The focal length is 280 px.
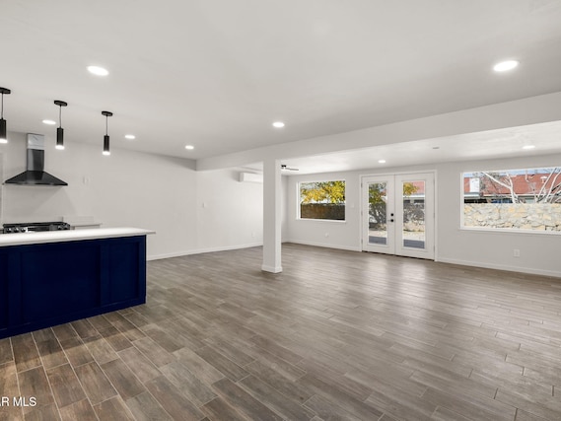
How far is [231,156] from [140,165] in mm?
2110

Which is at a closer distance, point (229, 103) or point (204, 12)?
point (204, 12)

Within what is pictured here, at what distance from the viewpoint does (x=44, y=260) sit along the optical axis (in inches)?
123

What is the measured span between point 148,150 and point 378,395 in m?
6.32

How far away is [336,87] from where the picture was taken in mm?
2888

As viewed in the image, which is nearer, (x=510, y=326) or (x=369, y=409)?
(x=369, y=409)

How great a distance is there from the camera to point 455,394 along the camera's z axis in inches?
77.9

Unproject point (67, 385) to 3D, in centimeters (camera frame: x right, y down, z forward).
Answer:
(-157, 130, 207)

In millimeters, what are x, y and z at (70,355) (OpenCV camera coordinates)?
(-1888, 1305, 2522)

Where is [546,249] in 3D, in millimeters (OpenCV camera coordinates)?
(5259, 782, 5456)

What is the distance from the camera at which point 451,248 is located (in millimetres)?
6604

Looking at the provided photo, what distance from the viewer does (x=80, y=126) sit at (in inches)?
175

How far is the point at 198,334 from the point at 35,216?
436cm

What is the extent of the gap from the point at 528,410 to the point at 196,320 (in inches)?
117

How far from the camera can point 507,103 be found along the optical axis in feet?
10.6

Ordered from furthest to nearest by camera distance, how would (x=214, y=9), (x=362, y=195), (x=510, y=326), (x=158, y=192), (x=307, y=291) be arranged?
(x=362, y=195)
(x=158, y=192)
(x=307, y=291)
(x=510, y=326)
(x=214, y=9)

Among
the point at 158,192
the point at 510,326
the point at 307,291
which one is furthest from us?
the point at 158,192

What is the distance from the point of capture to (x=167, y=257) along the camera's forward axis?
22.8 feet

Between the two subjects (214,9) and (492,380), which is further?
(492,380)

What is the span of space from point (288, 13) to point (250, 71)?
839mm

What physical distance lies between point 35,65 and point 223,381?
10.3 ft

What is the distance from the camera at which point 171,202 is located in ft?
23.2

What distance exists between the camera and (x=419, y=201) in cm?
712
